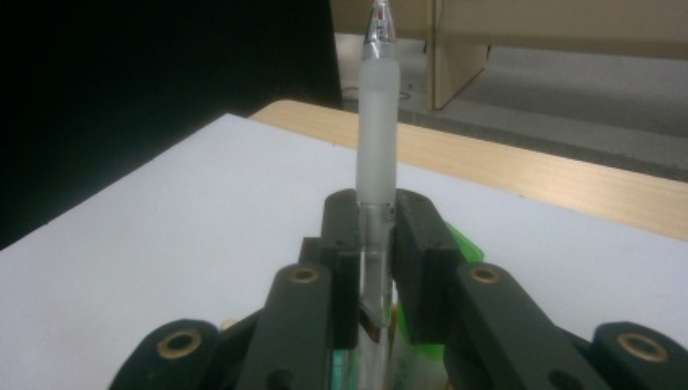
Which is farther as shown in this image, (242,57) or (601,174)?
(242,57)

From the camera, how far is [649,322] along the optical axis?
0.20 meters

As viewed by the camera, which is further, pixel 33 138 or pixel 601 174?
pixel 33 138

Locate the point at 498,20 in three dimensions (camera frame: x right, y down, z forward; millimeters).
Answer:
(635, -713, 1431)

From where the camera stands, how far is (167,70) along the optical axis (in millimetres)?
721

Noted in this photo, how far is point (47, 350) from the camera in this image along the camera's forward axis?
25.0 cm

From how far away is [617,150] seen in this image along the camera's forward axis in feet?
4.58

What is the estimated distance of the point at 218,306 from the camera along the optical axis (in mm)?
257

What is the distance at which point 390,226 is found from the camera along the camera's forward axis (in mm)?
90

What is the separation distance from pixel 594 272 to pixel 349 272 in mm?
233

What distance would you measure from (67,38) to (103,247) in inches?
18.05

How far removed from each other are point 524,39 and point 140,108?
143.5 cm

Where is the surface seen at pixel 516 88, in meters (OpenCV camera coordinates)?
(0.920, -0.566, 1.864)

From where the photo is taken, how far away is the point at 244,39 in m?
0.88

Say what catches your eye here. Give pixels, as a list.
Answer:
- clear pen (377, 122)

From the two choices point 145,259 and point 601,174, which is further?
point 601,174

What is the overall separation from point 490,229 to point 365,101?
0.720 feet

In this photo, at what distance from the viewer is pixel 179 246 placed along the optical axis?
12.27 inches
